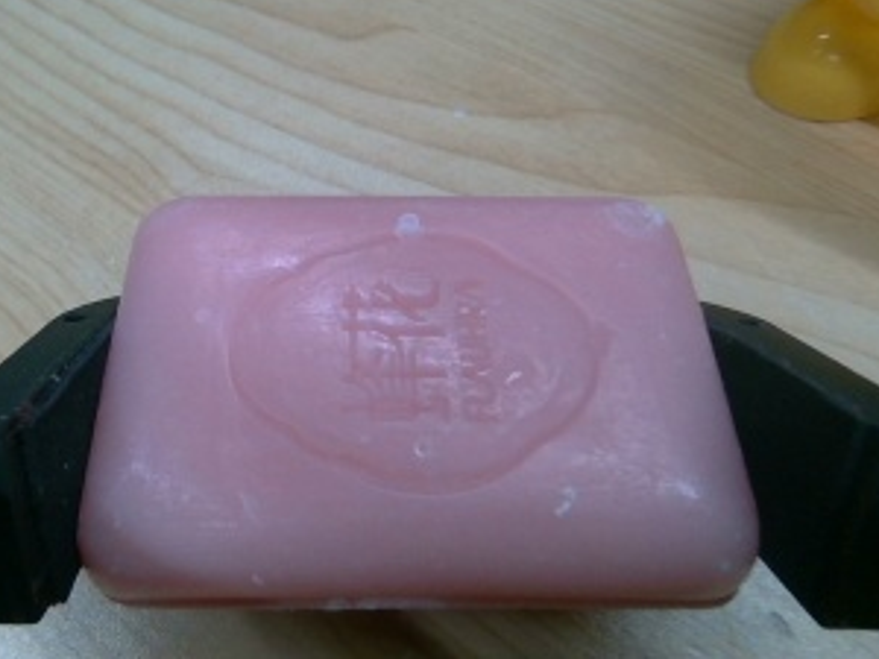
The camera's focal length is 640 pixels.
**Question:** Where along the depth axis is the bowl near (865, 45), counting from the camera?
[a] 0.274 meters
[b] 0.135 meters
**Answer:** b

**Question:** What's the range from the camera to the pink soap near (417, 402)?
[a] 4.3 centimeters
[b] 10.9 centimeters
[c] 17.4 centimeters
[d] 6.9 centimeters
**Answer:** d

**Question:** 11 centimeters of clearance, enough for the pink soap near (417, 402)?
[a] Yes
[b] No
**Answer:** a

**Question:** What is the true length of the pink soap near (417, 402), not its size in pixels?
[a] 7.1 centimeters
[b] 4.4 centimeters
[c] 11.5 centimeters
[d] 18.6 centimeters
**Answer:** a

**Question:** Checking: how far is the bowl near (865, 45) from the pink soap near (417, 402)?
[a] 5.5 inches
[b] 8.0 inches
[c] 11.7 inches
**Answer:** a

